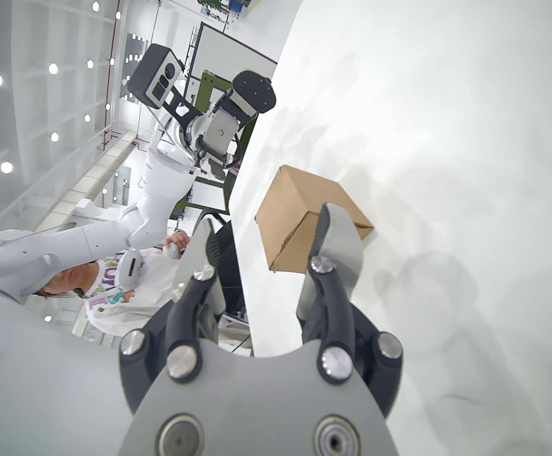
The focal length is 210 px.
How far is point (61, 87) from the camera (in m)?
4.083
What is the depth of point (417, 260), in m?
0.155
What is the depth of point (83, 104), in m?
4.932
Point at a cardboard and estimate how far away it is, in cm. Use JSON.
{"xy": [286, 217], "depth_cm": 19.8}
